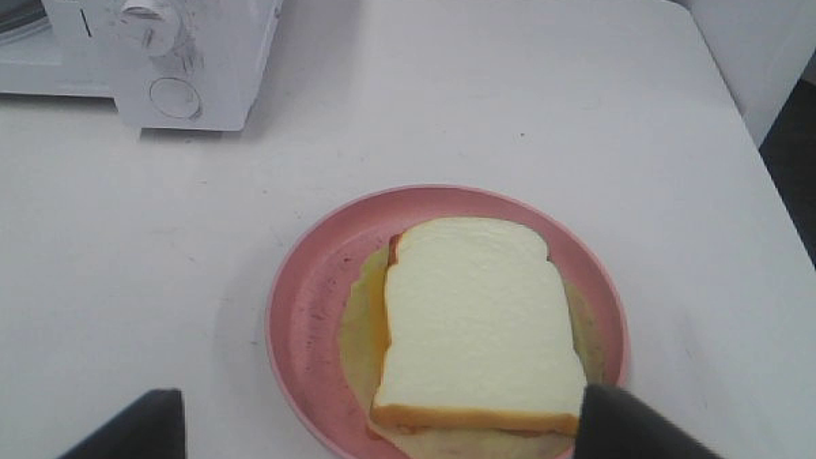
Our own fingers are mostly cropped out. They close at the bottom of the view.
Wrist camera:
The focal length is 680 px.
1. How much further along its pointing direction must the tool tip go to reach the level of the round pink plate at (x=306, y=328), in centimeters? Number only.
27.3
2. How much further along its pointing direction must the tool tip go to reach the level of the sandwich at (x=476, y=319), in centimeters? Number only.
22.7
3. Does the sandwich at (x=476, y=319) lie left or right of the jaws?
right
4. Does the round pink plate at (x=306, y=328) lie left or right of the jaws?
left
